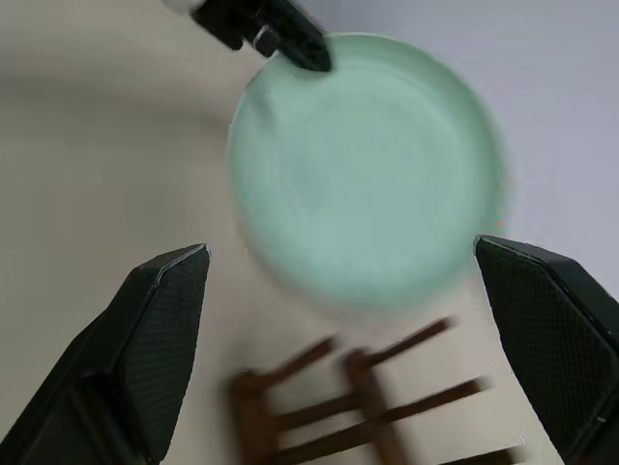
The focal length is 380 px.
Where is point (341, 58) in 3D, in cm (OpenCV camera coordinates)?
(2.6, -11.9, 26.1)

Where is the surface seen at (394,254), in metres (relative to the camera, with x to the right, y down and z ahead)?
(0.058, 0.014, 0.244)

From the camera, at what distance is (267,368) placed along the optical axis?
0.248 metres

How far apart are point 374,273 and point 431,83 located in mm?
138

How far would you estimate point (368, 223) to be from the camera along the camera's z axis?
24.5cm

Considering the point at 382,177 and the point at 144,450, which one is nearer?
the point at 144,450

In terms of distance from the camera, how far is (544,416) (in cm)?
7.3

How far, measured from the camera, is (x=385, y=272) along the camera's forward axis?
24.2 centimetres

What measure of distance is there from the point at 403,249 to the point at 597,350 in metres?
0.186

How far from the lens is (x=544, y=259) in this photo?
0.251 ft

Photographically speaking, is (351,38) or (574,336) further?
(351,38)

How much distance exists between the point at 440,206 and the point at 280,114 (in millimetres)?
123

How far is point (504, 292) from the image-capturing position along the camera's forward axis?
0.088 meters

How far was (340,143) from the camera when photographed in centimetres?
25.6

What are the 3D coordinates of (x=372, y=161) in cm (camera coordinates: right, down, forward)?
(4.6, -4.7, 25.6)

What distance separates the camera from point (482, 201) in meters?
0.258

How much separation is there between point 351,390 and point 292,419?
51 millimetres

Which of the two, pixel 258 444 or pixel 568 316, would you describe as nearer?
pixel 568 316

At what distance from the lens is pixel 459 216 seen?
0.837ft

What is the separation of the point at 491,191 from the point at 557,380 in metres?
0.214

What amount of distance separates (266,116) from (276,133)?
0.013 m
